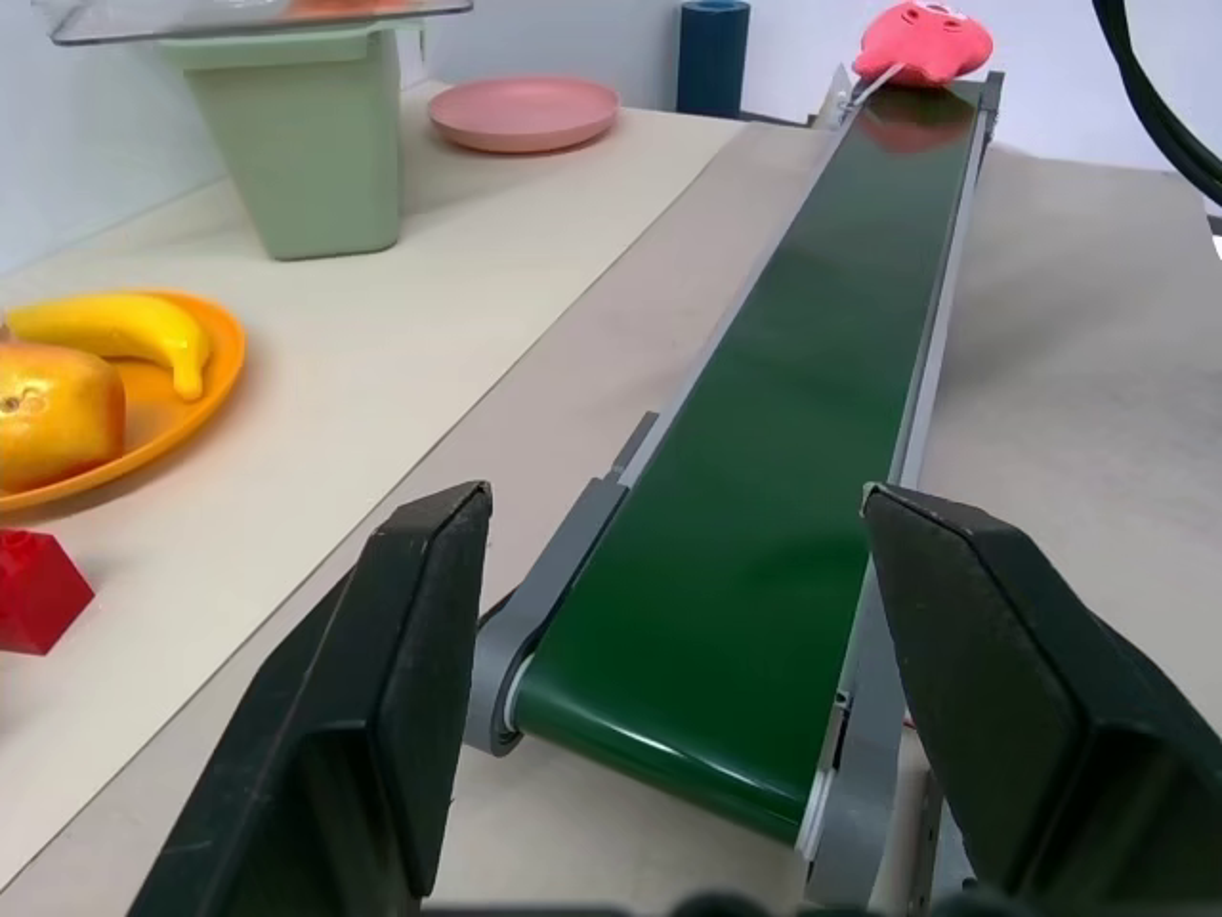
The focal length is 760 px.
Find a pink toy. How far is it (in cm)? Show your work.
Pixel: (927, 39)
Endpoints: (862, 42), (991, 42)
Size in pixels = 991 − 862 = 129 px
Physical size ≈ 10.1 cm
Depth = focal length × physical size / size in pixels = 760 × 10.1 / 129 = 59.5 cm
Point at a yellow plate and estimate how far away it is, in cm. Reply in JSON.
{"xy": [163, 421], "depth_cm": 38.4}
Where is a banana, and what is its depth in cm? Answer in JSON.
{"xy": [142, 325], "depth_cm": 40.7}
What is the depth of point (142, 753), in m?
0.253
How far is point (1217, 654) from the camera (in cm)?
26.9
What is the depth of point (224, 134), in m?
0.471
